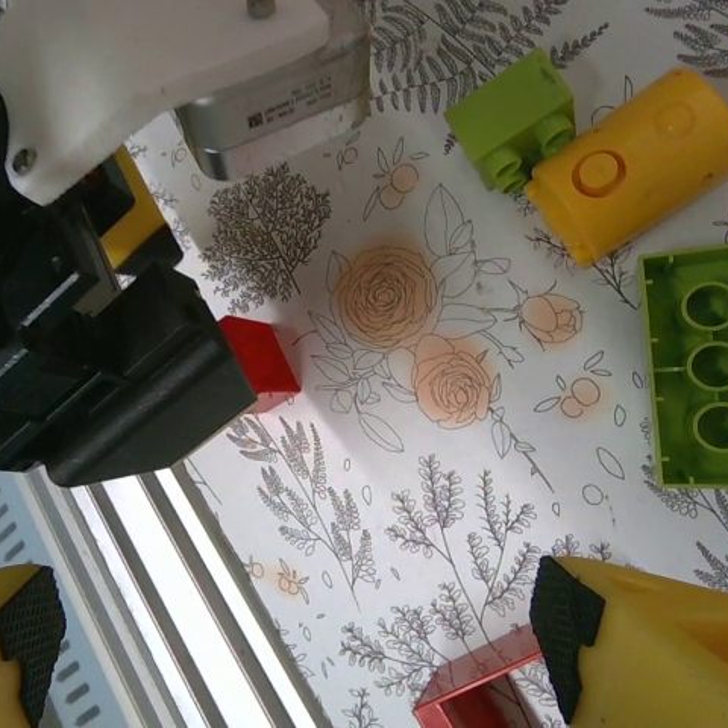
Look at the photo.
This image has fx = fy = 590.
Prompt: If the camera were rotated 180 degrees about its viewing axis, would the lime green brick at (505, 119) appear to the left of the gripper?
Response: yes

Prompt: If the image were cropped to keep only x < width / 2, would the orange-yellow cylinder at (634, 160) be cut out?
Response: yes

Prompt: Were the photo reflected across its horizontal midline, where would the orange-yellow cylinder at (634, 160) end up, right or left?
Response: right

